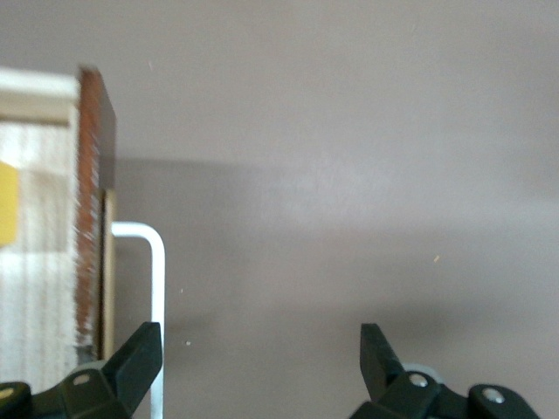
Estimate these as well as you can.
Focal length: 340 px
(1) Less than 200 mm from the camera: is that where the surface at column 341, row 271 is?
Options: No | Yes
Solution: No
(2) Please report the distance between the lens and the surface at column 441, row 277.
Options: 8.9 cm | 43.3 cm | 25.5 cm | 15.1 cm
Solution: 43.3 cm
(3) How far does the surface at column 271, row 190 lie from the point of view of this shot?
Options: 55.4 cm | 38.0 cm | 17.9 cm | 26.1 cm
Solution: 38.0 cm
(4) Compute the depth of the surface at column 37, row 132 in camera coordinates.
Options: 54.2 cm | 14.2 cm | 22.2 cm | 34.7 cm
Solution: 22.2 cm
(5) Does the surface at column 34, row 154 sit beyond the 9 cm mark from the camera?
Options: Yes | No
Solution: Yes
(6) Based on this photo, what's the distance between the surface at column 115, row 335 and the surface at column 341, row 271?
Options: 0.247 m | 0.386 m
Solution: 0.247 m
